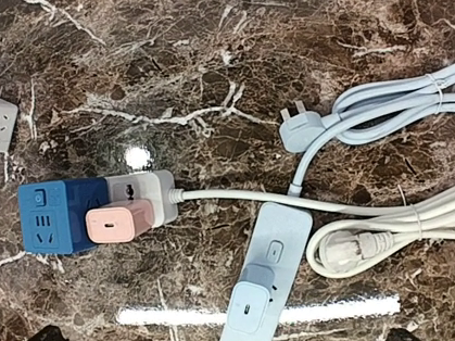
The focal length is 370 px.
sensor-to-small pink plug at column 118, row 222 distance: 0.276 meters
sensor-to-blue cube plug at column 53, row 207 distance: 0.272 meters
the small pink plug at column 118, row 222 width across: 0.031 meters
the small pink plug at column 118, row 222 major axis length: 0.055 meters
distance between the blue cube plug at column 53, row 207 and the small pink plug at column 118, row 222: 0.055 meters
